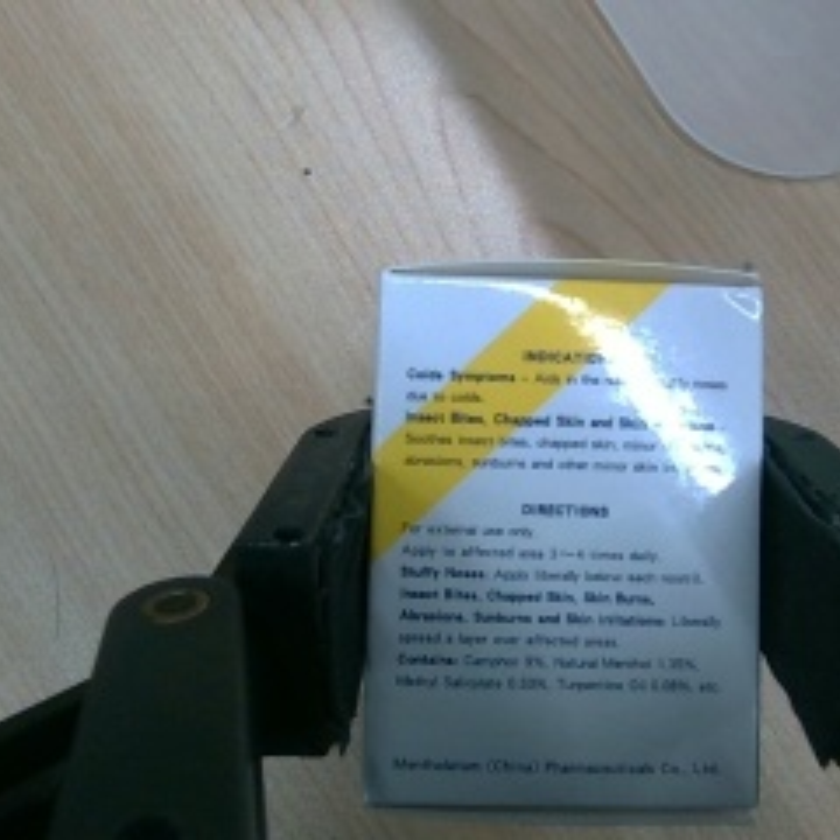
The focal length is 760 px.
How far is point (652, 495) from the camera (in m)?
0.086
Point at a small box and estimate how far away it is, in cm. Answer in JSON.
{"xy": [568, 411], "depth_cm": 8.7}
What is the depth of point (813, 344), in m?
0.135
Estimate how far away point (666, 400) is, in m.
0.087
